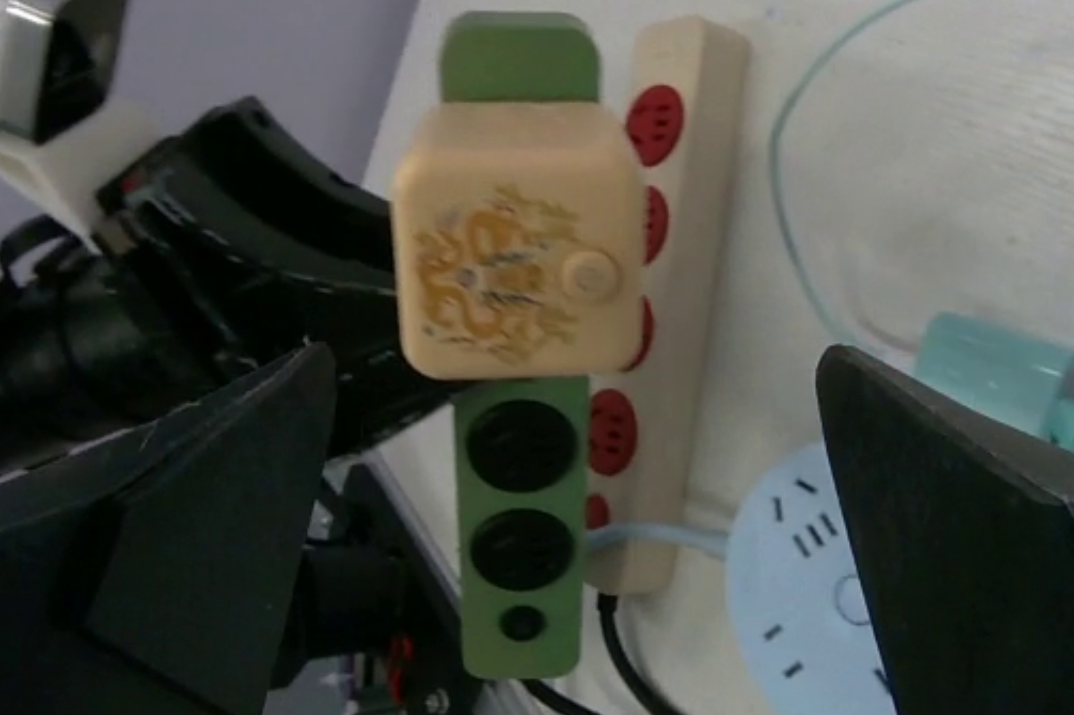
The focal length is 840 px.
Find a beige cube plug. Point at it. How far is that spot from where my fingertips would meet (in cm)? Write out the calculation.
Where the fingertips would meet: pixel (575, 366), depth ~ 14.9 cm
Beige cube plug: pixel (515, 199), depth ~ 17.9 cm
Ahead = object depth - fingertip depth = 17.9 - 14.9 = 3.0 cm
Right of the fingertips ~ -1.3 cm
Down from the fingertips ~ -3.2 cm
Total distance = sqrt(ahead**2 + right**2 + down**2) = sqrt(3.0**2 + (-1.3)**2 + (-3.2)**2) = 4.6 cm
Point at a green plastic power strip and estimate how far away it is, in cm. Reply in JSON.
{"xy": [519, 427], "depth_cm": 26.7}
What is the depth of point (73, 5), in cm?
20.4
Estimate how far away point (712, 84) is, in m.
0.354
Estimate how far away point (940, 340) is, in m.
0.254
